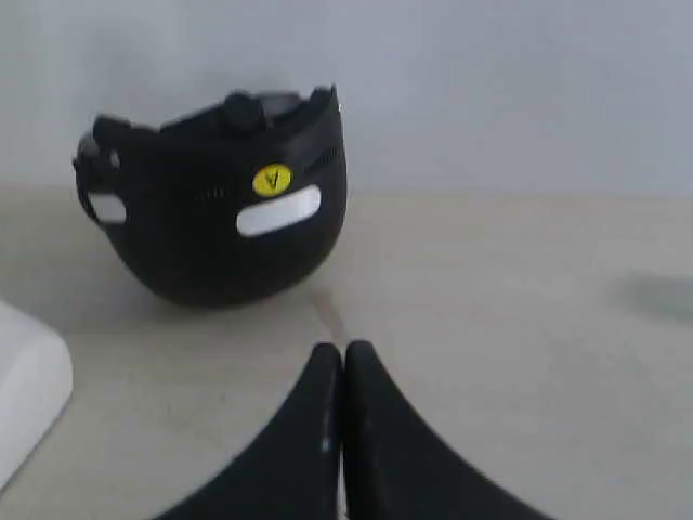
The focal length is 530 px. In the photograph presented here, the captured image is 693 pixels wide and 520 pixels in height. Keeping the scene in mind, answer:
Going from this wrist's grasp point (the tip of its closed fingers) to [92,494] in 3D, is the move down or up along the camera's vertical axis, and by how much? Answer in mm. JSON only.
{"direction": "down", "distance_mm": 118}

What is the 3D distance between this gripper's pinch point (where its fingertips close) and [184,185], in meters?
0.253

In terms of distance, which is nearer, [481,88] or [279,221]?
[279,221]

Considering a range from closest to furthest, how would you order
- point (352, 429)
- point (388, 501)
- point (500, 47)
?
point (388, 501), point (352, 429), point (500, 47)

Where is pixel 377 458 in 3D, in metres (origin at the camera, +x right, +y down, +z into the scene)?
(0.004, 0.030, 0.073)

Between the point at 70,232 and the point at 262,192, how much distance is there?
36.3cm

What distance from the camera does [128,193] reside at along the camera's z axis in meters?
0.353

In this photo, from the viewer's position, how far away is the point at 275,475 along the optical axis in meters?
0.069

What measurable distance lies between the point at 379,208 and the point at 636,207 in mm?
298

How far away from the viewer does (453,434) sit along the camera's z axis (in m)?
0.346

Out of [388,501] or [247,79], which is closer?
[388,501]

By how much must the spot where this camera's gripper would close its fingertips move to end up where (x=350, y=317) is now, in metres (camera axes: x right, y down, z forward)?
(0.005, 0.036, 0.336)

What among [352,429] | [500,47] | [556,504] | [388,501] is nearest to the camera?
[388,501]

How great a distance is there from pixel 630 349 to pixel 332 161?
270mm

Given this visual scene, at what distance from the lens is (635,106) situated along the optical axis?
59.6 centimetres

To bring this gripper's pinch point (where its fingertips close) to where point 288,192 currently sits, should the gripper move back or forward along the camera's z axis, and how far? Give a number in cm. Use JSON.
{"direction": "forward", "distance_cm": 24.1}

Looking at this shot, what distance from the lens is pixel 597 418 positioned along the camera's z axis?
1.169 feet

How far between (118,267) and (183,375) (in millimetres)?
191

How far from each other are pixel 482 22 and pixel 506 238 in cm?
23.1

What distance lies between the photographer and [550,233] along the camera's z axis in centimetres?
57.8

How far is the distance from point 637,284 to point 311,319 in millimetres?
298

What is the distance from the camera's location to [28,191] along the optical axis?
28.09 inches

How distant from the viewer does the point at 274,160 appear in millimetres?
345

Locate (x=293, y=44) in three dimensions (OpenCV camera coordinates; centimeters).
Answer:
(-5.8, -21.9, 60.7)

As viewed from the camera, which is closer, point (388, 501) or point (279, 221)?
point (388, 501)

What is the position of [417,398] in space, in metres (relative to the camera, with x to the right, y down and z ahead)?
(0.051, 0.112, 0.375)

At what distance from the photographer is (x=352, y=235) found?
0.585 m
